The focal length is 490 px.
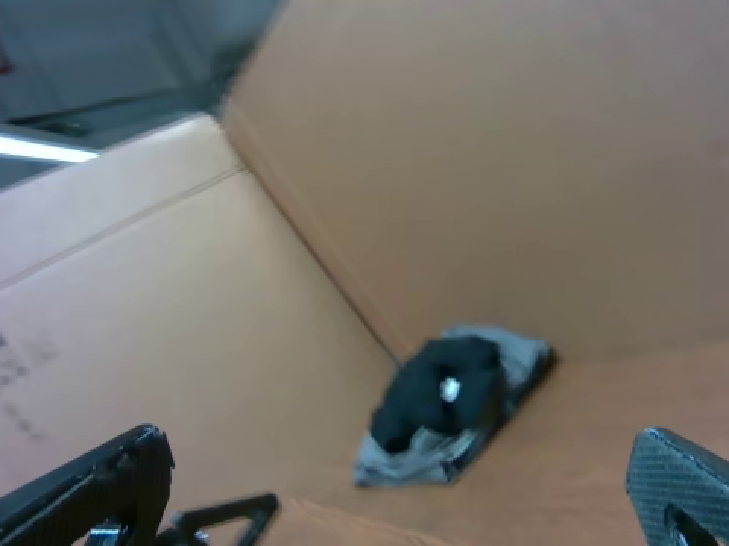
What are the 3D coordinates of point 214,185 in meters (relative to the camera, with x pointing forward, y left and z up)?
(1.119, 0.330, 0.194)

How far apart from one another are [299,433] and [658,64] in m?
0.921

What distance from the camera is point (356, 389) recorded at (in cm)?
114.1

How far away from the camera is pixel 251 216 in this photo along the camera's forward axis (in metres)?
1.135

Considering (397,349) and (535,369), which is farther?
(397,349)

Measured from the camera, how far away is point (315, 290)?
1.158 metres

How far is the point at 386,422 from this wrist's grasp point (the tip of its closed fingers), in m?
0.704

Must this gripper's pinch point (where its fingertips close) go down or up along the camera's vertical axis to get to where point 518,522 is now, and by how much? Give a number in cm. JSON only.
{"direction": "down", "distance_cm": 22.9}

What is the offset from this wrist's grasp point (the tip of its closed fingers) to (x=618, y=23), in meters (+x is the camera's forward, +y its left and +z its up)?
(0.419, -0.271, 0.307)

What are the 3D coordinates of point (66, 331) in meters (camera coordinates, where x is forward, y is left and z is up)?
(0.955, 0.554, -0.109)

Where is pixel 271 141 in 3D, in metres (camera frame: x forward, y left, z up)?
(1.081, 0.199, 0.284)

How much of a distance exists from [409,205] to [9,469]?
826 millimetres

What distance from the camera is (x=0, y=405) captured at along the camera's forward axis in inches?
35.37

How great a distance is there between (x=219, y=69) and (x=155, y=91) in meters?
0.385

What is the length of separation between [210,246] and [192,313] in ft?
0.487

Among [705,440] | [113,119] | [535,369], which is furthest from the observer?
[113,119]

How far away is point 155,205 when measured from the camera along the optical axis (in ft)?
3.477

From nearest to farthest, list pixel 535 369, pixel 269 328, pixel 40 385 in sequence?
pixel 535 369 → pixel 40 385 → pixel 269 328

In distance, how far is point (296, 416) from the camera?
1.075 metres

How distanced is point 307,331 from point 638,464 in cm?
105.8

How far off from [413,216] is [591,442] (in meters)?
0.470

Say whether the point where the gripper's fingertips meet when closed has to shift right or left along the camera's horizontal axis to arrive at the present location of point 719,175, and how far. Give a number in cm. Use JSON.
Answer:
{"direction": "right", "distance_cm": 38.3}

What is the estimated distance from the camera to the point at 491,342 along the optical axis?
81.4 centimetres

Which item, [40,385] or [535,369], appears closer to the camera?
[535,369]

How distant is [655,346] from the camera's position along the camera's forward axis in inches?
25.81

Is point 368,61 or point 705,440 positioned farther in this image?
point 368,61

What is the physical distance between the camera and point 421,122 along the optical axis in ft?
2.510
